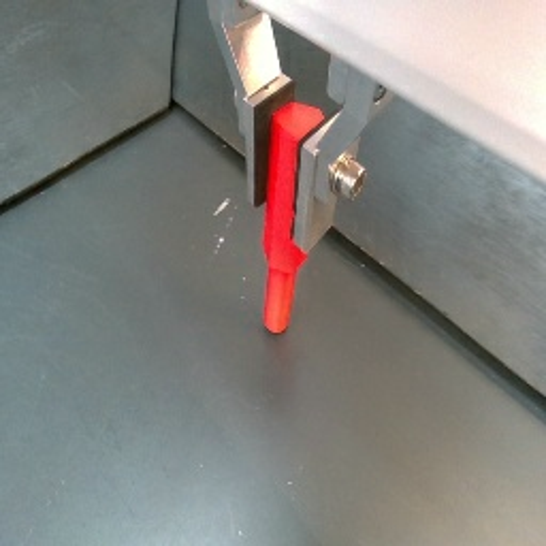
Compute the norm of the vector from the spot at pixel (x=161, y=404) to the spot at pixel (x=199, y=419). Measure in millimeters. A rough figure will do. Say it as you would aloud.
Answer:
twenty-two millimetres
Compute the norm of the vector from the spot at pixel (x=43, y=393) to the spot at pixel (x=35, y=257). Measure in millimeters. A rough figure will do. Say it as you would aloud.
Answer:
eighty-seven millimetres
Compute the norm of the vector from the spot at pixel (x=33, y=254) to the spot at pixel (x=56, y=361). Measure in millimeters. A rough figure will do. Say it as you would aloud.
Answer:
seventy-seven millimetres
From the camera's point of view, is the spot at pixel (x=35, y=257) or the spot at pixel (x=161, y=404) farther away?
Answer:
the spot at pixel (x=35, y=257)
